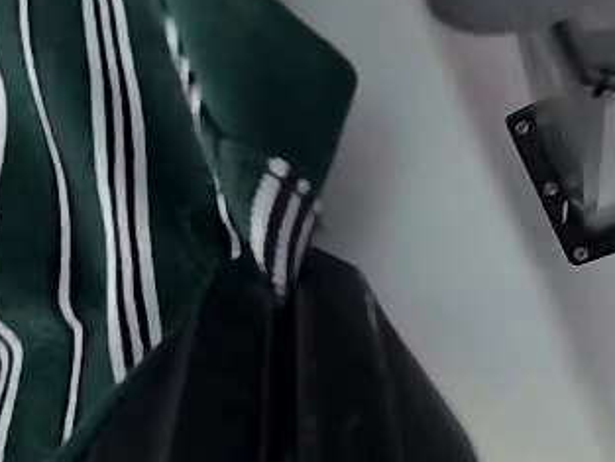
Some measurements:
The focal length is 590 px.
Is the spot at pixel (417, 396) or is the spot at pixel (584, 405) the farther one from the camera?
spot at pixel (584, 405)
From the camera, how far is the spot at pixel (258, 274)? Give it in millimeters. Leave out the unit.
75
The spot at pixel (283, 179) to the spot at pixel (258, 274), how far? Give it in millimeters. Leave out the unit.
14
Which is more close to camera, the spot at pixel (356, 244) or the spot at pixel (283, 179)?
spot at pixel (283, 179)
